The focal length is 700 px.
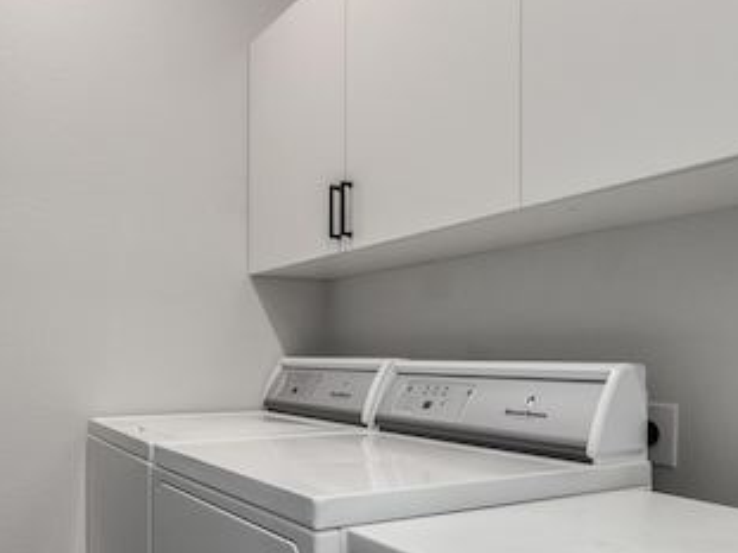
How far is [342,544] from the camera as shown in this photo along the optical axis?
2.95 feet

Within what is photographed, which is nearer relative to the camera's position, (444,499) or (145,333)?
(444,499)

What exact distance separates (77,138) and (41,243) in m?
0.34

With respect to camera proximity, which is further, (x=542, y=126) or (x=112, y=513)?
(x=112, y=513)

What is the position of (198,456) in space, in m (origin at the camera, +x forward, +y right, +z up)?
(1.26, -0.32, -0.34)

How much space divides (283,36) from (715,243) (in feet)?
4.70

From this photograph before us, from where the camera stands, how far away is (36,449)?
1956 mm

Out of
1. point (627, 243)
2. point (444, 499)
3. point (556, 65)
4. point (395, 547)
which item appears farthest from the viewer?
point (627, 243)

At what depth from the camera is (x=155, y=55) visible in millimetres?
2269

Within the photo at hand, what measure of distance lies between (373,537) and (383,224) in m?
0.98

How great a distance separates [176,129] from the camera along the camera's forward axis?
2283 millimetres

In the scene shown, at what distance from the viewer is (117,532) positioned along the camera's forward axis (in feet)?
5.56

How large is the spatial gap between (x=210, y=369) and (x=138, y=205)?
0.57 metres

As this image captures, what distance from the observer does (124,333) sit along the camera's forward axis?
2126 millimetres

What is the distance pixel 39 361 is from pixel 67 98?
795mm

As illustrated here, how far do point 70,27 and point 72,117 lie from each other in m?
0.27

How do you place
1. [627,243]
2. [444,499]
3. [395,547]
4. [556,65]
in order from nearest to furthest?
[395,547] → [444,499] → [556,65] → [627,243]

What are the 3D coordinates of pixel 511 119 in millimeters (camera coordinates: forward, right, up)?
(1367, 266, 291)

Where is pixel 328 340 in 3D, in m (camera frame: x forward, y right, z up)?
(2.56, -0.15, -0.24)

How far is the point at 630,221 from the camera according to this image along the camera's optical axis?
150 cm

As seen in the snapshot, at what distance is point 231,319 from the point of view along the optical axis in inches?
91.8

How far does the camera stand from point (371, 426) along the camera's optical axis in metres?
1.78

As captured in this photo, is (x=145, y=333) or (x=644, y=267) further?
(x=145, y=333)
